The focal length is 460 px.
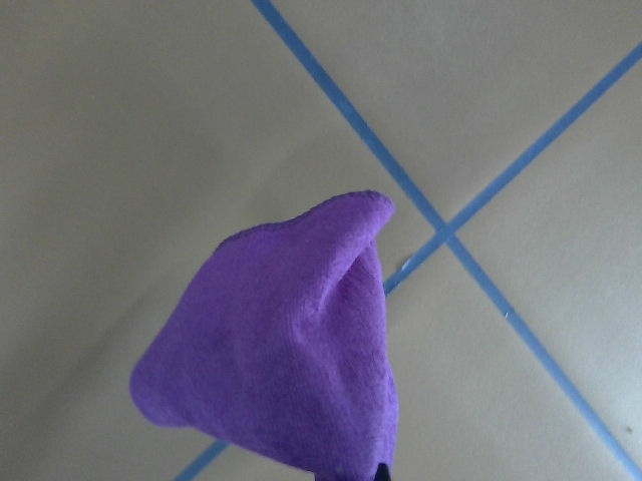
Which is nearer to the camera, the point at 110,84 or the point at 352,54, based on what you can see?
the point at 110,84

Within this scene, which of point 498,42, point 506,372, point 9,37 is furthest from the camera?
point 506,372

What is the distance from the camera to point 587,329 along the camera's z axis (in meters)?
0.393

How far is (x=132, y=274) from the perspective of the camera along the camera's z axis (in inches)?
12.55

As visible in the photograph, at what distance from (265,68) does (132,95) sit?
0.291ft

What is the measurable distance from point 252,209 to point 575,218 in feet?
0.851

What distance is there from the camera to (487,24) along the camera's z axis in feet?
1.115

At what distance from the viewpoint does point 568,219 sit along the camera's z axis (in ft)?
1.231

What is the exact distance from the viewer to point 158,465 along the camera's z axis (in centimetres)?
34.1

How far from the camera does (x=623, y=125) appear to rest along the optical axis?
37.3 centimetres

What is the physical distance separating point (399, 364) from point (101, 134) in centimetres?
27.2

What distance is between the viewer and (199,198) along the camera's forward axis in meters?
0.320

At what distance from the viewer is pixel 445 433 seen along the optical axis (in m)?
0.382

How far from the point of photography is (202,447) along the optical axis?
344mm

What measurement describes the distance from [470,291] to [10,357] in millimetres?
335

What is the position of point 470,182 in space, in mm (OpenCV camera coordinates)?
(114, -43, 355)

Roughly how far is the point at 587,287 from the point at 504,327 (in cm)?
8.1

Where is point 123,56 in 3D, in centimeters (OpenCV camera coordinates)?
(-12.8, -11.8, 29.8)

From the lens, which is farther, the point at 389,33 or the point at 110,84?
the point at 389,33

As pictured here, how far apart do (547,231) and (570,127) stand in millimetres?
84

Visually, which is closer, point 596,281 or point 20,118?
point 20,118

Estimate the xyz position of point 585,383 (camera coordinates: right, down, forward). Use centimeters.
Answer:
(22.8, 12.5, 40.0)

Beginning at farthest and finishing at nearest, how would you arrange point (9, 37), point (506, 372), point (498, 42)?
point (506, 372)
point (498, 42)
point (9, 37)
